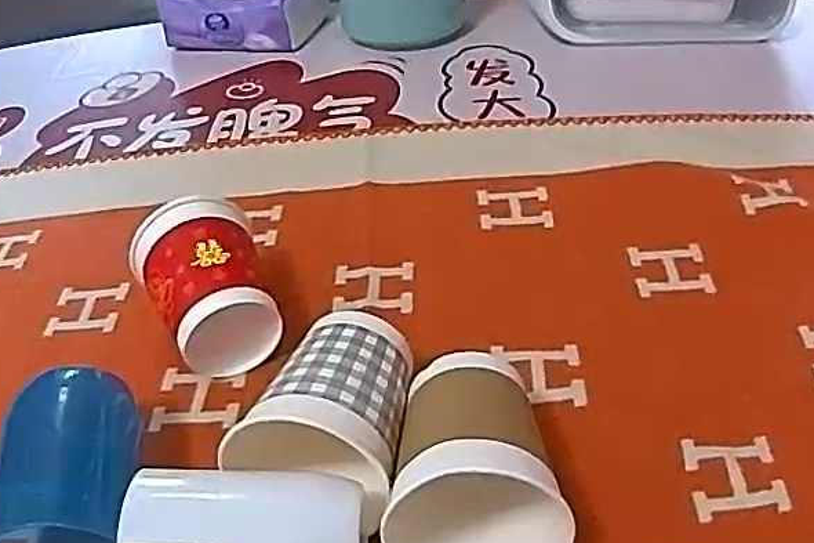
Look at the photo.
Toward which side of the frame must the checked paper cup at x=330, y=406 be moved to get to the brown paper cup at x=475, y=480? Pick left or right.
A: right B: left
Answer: A
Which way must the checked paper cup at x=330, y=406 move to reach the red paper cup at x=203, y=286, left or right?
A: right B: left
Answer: B
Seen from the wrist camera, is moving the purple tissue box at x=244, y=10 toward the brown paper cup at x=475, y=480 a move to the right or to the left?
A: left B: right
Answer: B
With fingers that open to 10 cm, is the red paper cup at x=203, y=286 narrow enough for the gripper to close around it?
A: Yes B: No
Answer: A
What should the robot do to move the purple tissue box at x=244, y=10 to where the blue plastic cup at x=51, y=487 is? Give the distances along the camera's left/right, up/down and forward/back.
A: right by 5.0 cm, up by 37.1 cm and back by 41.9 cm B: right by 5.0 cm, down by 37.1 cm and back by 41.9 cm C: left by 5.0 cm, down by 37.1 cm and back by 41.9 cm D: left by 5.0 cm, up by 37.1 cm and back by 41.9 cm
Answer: C
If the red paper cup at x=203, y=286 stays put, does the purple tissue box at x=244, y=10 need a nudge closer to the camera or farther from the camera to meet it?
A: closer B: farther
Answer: A
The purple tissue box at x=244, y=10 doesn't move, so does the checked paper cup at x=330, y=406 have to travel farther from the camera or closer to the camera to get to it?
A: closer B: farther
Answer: B
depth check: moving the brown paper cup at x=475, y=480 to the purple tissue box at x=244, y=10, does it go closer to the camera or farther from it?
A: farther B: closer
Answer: A
